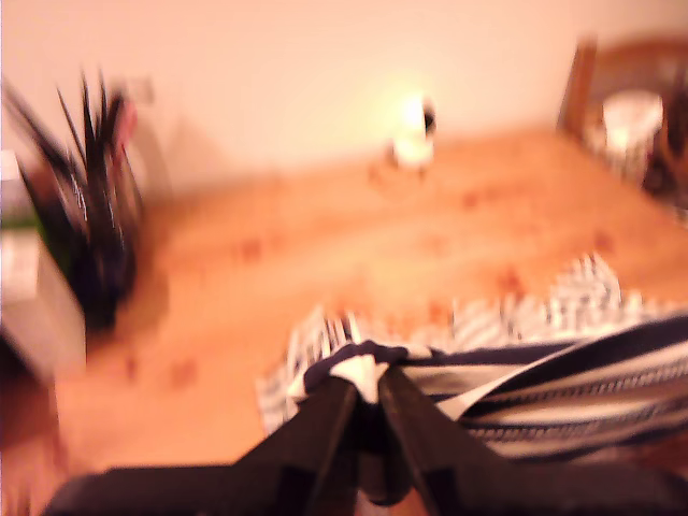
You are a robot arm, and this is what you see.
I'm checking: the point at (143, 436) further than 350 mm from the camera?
yes
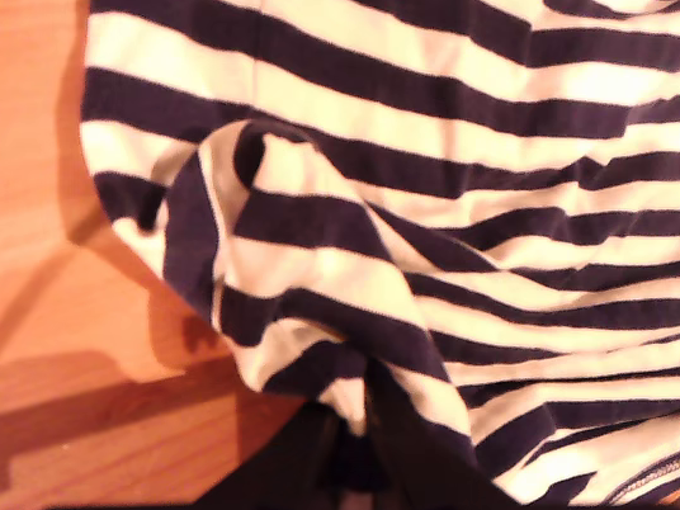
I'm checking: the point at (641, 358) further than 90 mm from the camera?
yes
